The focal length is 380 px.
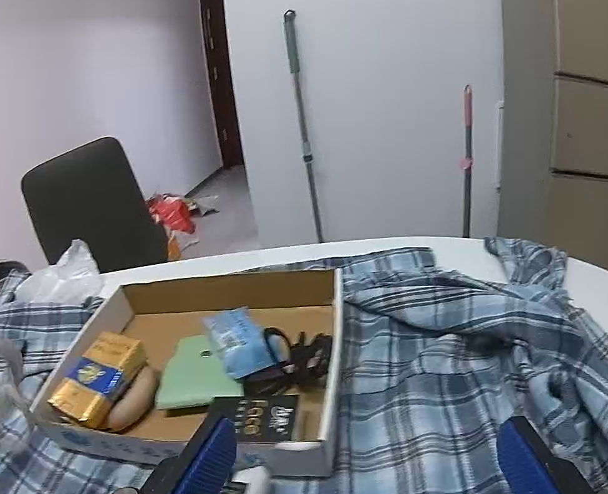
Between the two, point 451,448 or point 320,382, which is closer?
point 451,448

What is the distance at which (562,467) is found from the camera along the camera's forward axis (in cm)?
6.5

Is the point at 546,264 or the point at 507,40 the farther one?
the point at 507,40

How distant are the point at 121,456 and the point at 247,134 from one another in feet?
4.301

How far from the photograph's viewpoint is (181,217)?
255.0 centimetres

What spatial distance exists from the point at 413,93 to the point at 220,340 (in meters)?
1.214

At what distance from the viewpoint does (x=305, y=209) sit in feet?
4.904

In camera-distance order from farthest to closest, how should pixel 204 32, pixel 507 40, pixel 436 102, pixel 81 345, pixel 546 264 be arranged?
pixel 204 32 → pixel 436 102 → pixel 507 40 → pixel 546 264 → pixel 81 345

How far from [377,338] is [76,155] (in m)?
1.032

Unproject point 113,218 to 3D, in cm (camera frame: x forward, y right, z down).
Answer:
(108.0, -58.9, -10.9)

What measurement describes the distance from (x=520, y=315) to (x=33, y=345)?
469 mm

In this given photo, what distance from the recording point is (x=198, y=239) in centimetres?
260.6

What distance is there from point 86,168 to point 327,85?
828mm

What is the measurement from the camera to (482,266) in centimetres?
40.2

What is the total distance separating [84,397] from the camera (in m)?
0.244

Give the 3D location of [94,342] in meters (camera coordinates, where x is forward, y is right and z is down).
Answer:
(0.326, -0.208, 0.082)

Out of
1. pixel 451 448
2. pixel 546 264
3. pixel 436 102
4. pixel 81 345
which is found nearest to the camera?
pixel 451 448

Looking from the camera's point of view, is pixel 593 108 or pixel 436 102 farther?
pixel 436 102

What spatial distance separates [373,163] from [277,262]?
3.259 ft

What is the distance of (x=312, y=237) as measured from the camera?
154.0 centimetres

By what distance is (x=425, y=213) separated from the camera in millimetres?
1409

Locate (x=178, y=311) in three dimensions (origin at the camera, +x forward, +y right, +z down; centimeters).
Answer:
(38.8, -13.5, 6.4)

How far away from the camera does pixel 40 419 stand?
0.731 ft
